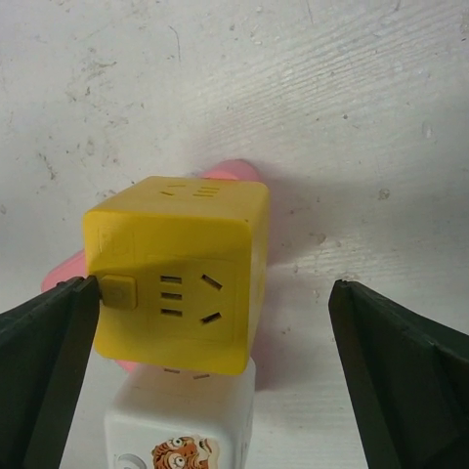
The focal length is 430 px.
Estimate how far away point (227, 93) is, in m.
0.211
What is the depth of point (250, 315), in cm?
14.5
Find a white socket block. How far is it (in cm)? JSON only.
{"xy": [178, 415], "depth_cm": 16.9}
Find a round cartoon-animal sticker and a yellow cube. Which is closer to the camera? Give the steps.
Round cartoon-animal sticker: at (200, 448), depth ≈ 16.7 cm
Yellow cube: at (178, 232), depth ≈ 13.7 cm
Compare the depths: 13.7 < 16.7
Closer to the camera: yellow cube
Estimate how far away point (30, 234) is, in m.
0.302
